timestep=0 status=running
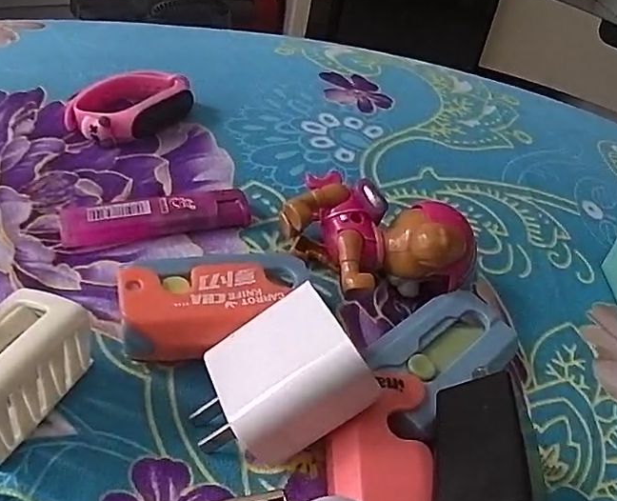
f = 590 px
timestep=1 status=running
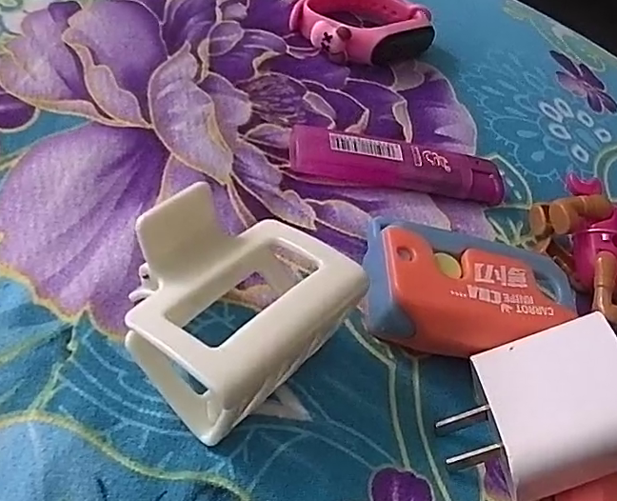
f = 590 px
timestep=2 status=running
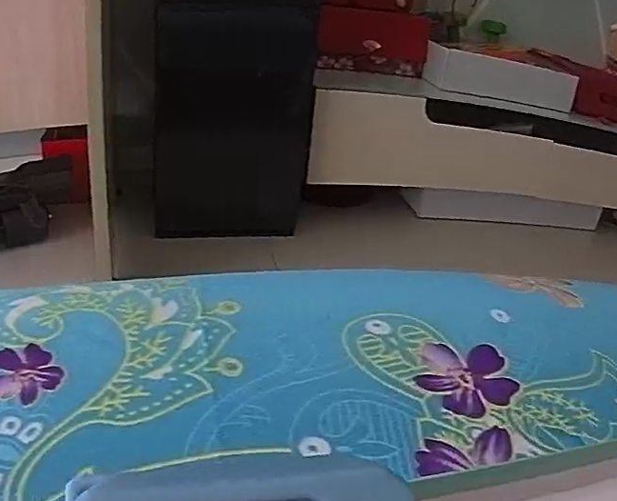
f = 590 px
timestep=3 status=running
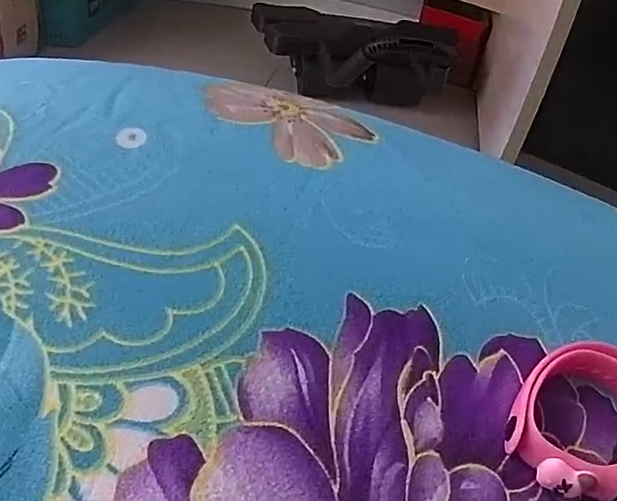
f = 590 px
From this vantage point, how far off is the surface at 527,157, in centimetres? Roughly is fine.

116

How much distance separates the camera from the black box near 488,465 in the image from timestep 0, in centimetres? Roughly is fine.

15

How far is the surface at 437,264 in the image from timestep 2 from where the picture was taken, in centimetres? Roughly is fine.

136

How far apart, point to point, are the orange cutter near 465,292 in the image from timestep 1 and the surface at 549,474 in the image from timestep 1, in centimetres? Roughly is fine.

6

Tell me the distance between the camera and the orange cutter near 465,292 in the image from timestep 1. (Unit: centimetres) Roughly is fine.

16

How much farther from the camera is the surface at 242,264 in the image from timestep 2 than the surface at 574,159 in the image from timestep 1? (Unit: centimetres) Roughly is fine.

99

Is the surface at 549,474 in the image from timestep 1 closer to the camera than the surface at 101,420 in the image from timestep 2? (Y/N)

Y

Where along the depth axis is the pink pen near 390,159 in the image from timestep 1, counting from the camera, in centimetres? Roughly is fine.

21

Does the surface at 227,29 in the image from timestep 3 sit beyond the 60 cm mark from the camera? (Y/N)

Y

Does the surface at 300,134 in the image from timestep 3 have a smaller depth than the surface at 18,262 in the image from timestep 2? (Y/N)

Y

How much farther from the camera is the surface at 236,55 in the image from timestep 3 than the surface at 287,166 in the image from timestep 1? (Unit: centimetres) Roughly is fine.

104

